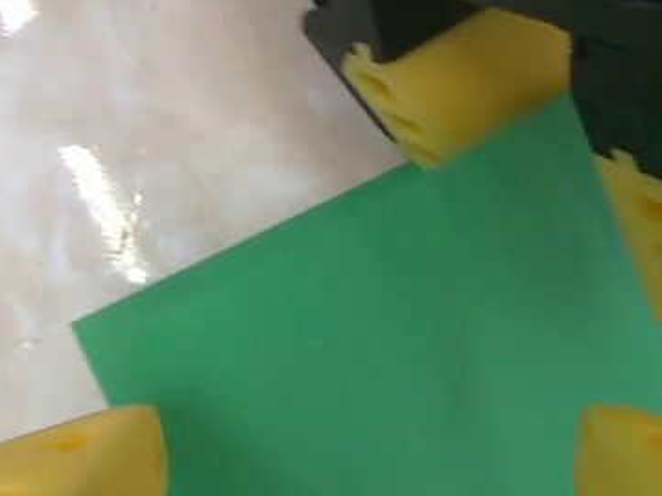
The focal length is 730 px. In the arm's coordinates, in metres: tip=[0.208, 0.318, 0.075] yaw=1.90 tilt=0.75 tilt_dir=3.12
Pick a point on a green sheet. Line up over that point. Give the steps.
Green sheet: at (369, 378)
Where the gripper would land: (292, 410)
Offset right in the image ≈ 0.016 m
Offset up in the image ≈ 0.005 m
Image right, in the arm's axes = (cos(yaw), sin(yaw)) = (cos(1.90), sin(1.90)) = (-0.323, 0.946)
Image up, in the arm's axes = (-sin(yaw), cos(yaw)) = (-0.946, -0.323)
Move = offset right × image right + offset up × image up = 0.016 × (-0.323, 0.946) + 0.005 × (-0.946, -0.323) = (-0.010, 0.014) m
Goal = tip + move = (0.208, 0.318) + (-0.010, 0.014) = (0.198, 0.332) m
Length of the move = √((-0.010)² + 0.014²) = 0.017 m
Lined up before the move (within 0.02 m)? 0.017 < 0.02, so yes
